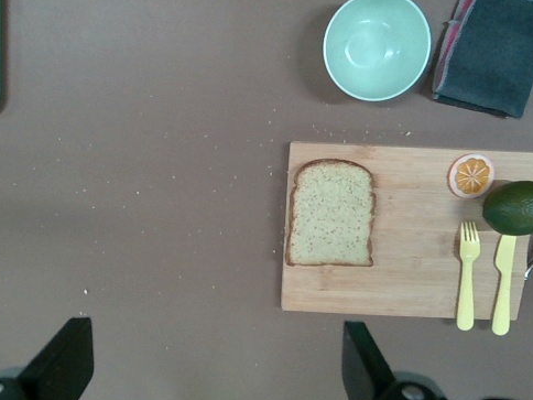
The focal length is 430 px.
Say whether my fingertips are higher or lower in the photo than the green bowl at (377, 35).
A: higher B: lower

B: lower

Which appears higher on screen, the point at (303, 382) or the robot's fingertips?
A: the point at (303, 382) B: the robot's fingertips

B: the robot's fingertips

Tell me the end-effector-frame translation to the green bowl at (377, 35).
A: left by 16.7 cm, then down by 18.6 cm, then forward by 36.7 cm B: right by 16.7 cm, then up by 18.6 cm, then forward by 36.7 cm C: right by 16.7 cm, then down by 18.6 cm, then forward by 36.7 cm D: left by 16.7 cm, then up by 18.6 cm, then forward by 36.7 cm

B: right by 16.7 cm, then up by 18.6 cm, then forward by 36.7 cm

